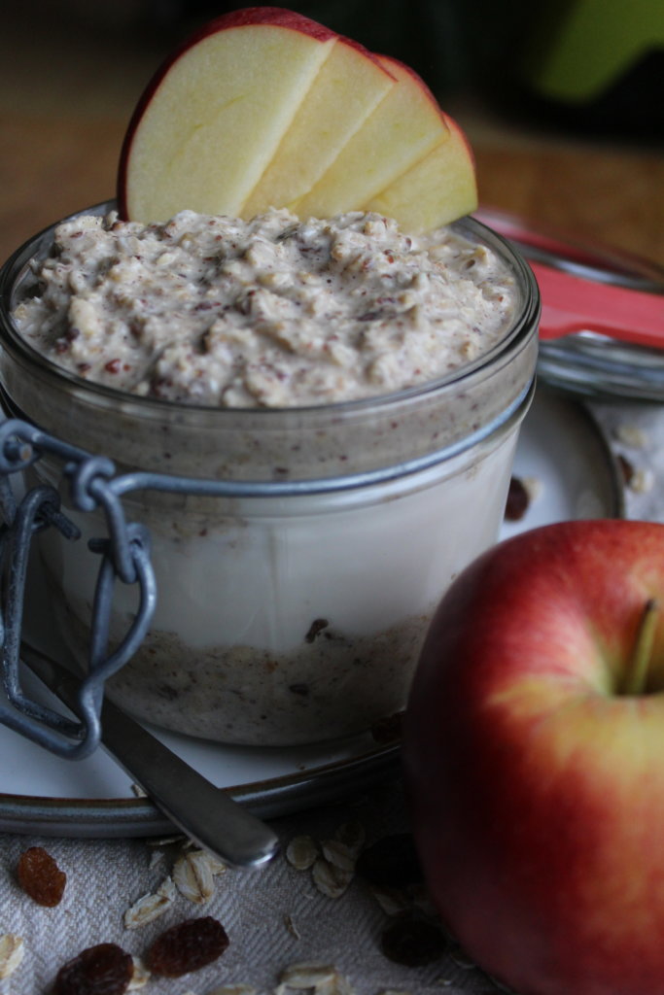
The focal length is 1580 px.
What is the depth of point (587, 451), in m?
0.349
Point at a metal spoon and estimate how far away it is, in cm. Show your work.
Location: (168, 779)
Opposite edges: (21, 648), (263, 863)
Size in pixels = sqrt((263 - 21)^2 + (863 - 648)^2) = 324 px
Real size ≈ 5.0 cm
Depth = focal length * real size / size in pixels = 1580 * 5.0 / 324 = 24.4 cm
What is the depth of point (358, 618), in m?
0.251
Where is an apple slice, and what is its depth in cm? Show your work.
Location: (218, 113)
Opposite edges: (130, 218), (299, 15)
Size in pixels = sqrt((299 - 130)^2 + (218 - 15)^2) = 264 px
Real size ≈ 4.6 cm
Depth = focal length * real size / size in pixels = 1580 * 4.6 / 264 = 27.5 cm
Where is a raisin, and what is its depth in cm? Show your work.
Location: (188, 947)
Opposite edges: (148, 965), (224, 929)
Size in pixels = sqrt((224 - 148)^2 + (965 - 929)^2) = 84 px
Real size ≈ 1.3 cm
Depth = focal length * real size / size in pixels = 1580 * 1.3 / 84 = 24.5 cm
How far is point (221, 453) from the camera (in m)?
0.229
